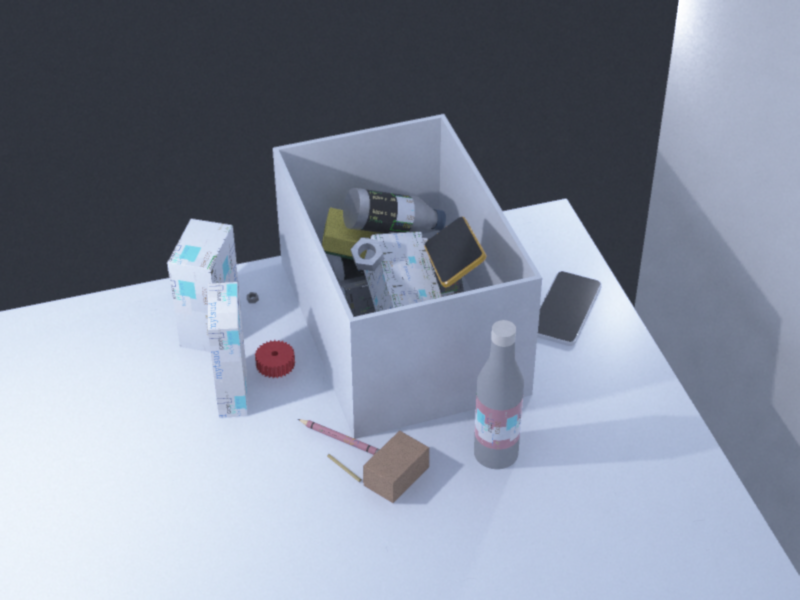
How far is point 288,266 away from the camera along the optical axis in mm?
2200

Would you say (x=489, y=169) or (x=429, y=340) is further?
(x=489, y=169)

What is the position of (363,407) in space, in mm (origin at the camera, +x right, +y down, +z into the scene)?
(-49, 143, 1953)

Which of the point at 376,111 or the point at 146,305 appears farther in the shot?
the point at 376,111

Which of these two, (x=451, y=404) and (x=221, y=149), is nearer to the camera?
(x=451, y=404)

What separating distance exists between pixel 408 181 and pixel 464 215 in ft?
0.389

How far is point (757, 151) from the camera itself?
2043 millimetres

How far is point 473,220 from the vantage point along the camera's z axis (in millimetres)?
2115

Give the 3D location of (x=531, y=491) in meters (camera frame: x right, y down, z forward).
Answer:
(0.172, 0.251, 1.922)

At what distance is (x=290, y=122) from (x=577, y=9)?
100.8 centimetres

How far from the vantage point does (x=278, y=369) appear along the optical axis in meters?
2.066

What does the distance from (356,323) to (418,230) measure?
1.063 feet

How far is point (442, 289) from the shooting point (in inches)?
83.02

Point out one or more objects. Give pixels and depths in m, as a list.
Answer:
- box (396, 466): 1.900 m
- pen (339, 436): 1.980 m

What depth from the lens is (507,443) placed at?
6.292 ft

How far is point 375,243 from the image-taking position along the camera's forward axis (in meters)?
2.003

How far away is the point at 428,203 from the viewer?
2261 millimetres

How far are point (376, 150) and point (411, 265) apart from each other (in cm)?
22.8
